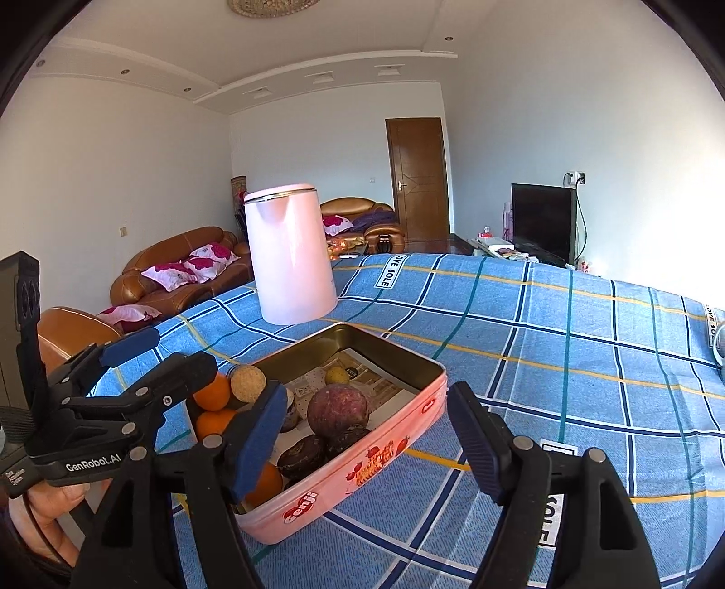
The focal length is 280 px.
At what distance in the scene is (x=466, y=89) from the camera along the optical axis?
2386 mm

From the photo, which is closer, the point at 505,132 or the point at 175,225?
the point at 505,132

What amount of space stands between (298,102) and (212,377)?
4.743 metres

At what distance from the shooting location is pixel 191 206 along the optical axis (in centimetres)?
295.1

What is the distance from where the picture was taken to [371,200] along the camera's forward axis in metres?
4.045

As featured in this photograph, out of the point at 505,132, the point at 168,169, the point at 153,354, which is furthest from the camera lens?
the point at 168,169

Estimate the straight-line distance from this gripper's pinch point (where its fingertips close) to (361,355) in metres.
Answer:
0.189

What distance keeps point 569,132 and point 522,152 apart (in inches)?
26.93

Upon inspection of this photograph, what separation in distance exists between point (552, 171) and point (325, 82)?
349.3 centimetres

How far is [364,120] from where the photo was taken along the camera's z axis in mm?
3520

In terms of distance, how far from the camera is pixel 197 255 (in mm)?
2423

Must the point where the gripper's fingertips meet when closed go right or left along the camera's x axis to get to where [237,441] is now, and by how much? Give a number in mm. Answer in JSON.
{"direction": "left", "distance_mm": 42}

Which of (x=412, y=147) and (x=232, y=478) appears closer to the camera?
(x=232, y=478)

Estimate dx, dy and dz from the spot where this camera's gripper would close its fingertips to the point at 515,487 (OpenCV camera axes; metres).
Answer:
(0.040, 0.012, -0.072)

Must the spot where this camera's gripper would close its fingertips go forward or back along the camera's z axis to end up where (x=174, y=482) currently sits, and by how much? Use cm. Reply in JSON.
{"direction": "back", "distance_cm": 7.0}

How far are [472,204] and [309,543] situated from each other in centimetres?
372.4

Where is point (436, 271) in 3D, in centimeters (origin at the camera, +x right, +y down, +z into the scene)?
(11.8, -6.8, 45.5)

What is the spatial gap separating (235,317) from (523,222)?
1986mm

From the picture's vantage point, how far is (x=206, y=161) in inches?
123.94

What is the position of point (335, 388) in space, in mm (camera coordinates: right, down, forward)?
(-24, 59, 212)

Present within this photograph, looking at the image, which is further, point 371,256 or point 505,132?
point 505,132

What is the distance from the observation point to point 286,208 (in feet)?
1.205

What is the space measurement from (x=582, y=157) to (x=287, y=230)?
1717 mm

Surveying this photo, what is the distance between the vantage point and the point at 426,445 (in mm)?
205

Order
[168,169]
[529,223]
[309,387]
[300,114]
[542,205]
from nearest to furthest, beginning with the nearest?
[309,387] → [542,205] → [529,223] → [168,169] → [300,114]

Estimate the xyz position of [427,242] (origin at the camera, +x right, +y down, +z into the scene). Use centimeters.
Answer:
(98.8, -111.8, 427.9)

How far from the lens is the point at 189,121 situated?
2.597m
